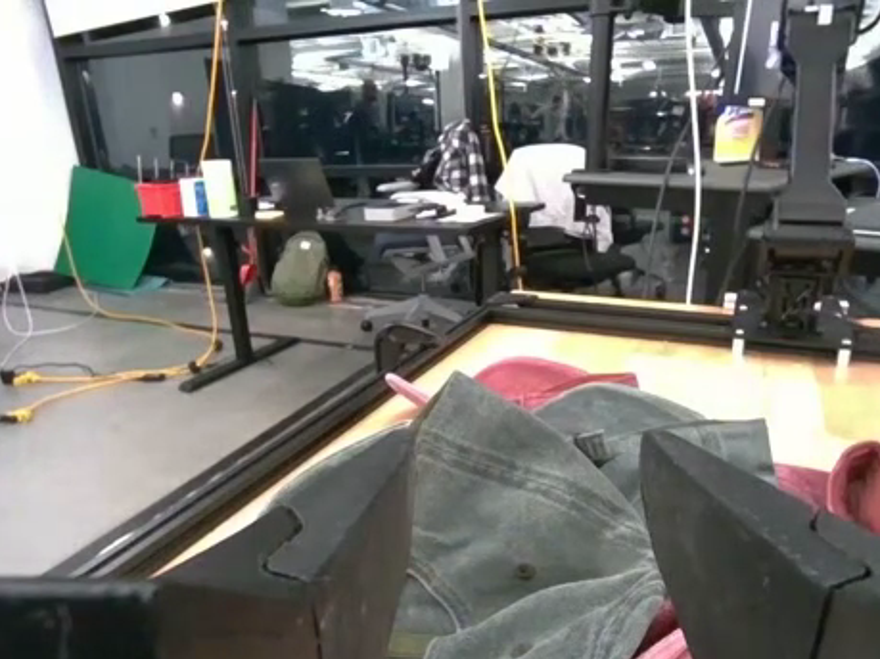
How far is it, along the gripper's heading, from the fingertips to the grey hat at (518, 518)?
The grey hat at (518, 518): 0.161 meters.
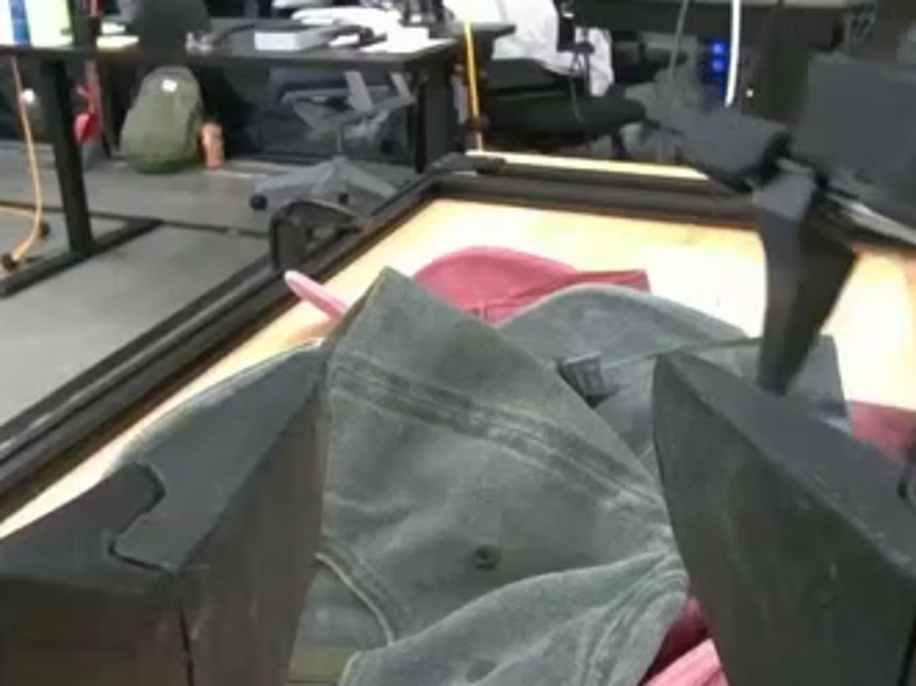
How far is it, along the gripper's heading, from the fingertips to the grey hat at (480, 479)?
The grey hat at (480, 479): 0.160 meters.
